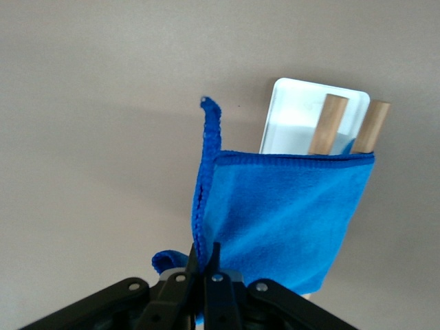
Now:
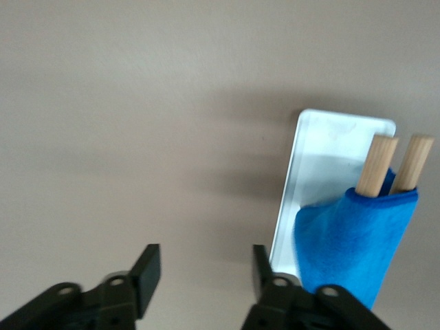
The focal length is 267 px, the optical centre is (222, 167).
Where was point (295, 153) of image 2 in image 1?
[269, 121]
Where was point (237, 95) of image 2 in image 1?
[215, 61]
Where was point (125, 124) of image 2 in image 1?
[106, 86]
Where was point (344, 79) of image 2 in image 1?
[322, 48]
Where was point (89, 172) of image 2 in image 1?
[72, 132]
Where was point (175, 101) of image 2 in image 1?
[154, 64]
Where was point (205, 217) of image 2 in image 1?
[182, 182]
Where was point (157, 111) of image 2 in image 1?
[136, 74]
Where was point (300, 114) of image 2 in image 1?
[276, 82]
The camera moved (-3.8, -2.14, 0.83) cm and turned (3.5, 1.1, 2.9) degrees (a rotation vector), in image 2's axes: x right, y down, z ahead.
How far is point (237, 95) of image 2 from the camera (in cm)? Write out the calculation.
In image 1: (215, 61)
Lens distortion: small
Corrected for the turn = (215, 61) rotated by (-3.5, -1.1, -2.9) degrees = (205, 80)
Shift in x = 205 - 237 = -32 px
Pixels from centre = 205 - 222 = -17 px
Depth = (focal length * move right - pixels from centre * move ahead) / shift = (267 * (-3.8) - (-17) * 0.83) / (-32) = (-1014.6 - (-14.11)) / (-32) = -1000.49 / (-32) = 31.3 cm
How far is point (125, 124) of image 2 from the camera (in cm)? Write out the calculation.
In image 1: (106, 86)
Lens distortion: small
Corrected for the turn = (106, 86) rotated by (-3.5, -1.1, -2.9) degrees = (98, 109)
Shift in x = 98 - 125 = -27 px
Pixels from centre = 98 - 222 = -124 px
Depth = (focal length * move right - pixels from centre * move ahead) / shift = (267 * (-3.8) - (-124) * 0.83) / (-27) = (-1014.6 - (-102.92)) / (-27) = -911.68 / (-27) = 33.8 cm
